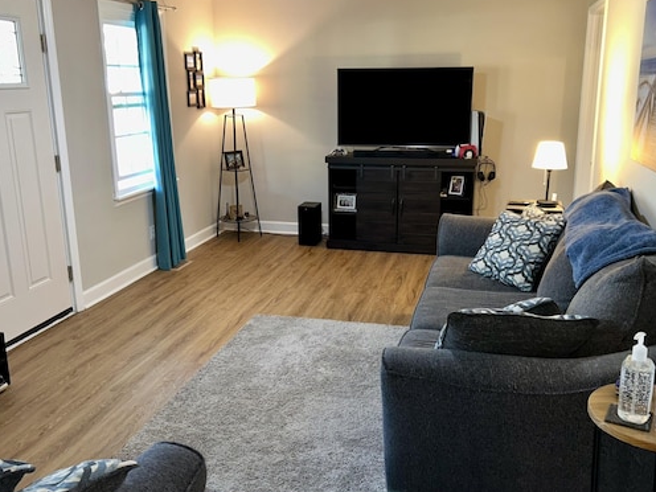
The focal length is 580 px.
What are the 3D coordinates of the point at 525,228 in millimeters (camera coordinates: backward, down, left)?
(-3237, -100, -1105)

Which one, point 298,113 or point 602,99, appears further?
point 298,113

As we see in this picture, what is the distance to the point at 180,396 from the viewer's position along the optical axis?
302cm

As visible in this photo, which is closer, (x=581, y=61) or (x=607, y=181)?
(x=607, y=181)

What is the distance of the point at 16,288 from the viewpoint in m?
3.68

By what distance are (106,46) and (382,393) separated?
361 centimetres

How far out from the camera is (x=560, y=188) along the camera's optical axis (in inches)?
214

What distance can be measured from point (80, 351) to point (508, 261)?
258 cm

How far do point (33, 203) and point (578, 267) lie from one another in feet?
10.6

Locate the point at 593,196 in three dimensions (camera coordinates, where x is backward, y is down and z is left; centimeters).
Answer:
(-312, -27, -143)

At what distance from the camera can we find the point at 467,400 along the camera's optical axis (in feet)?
6.05

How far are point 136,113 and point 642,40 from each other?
367cm

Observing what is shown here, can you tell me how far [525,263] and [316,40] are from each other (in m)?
3.53

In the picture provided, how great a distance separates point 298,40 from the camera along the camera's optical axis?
18.9 feet

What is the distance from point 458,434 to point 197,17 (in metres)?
4.97

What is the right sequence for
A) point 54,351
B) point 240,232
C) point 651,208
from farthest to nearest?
point 240,232, point 54,351, point 651,208

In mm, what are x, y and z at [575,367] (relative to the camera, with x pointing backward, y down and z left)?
(-1782, 371, -761)

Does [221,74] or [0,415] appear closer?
[0,415]

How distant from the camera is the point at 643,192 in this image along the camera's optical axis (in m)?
2.91

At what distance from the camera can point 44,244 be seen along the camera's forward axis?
12.7ft

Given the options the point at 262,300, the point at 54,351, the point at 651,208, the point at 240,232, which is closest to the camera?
the point at 651,208

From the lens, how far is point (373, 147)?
5748 millimetres

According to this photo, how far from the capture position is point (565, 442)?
181 centimetres
